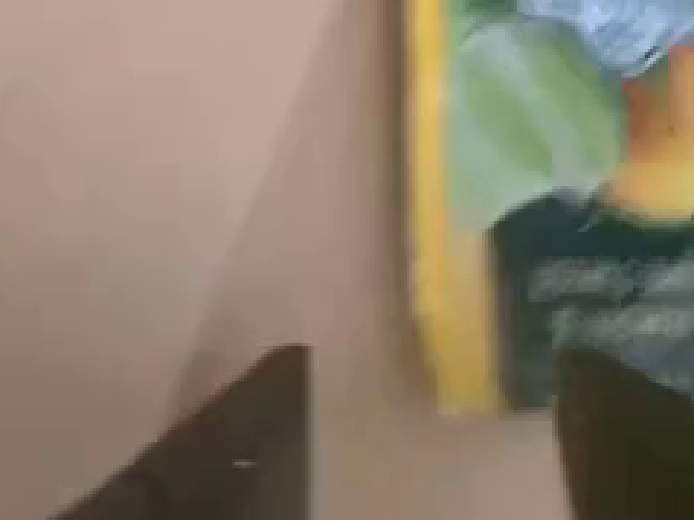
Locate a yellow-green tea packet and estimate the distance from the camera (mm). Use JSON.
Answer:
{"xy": [602, 161], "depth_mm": 134}

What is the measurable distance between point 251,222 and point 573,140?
47 millimetres

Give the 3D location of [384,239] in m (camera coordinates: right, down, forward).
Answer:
(0.005, -0.003, 0.129)

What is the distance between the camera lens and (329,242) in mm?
126

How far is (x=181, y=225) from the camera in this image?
11.8cm

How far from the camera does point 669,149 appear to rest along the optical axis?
0.138m

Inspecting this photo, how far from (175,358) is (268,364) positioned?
0.86 inches

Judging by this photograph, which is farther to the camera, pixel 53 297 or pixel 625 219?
pixel 625 219

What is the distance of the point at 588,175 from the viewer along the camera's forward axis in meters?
0.133

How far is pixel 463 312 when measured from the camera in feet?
0.415

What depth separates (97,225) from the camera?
0.375 feet

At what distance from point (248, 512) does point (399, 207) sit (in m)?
0.069

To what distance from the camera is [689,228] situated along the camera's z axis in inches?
5.51

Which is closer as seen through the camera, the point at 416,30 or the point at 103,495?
the point at 103,495

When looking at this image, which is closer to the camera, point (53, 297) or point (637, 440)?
point (637, 440)

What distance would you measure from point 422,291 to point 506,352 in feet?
0.049

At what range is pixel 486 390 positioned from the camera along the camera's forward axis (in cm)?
12.8

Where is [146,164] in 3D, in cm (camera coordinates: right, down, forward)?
(-2.5, -1.2, 11.7)
